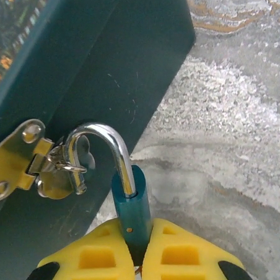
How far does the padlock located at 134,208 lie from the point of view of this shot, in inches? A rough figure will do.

Estimated at 3 inches.

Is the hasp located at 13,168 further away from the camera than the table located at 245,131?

no

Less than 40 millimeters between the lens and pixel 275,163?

no

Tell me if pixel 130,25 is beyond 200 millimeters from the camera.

no

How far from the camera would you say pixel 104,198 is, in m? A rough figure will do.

Estimated at 0.12 meters.

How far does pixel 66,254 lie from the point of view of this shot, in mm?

Its depth is about 68 millimeters.

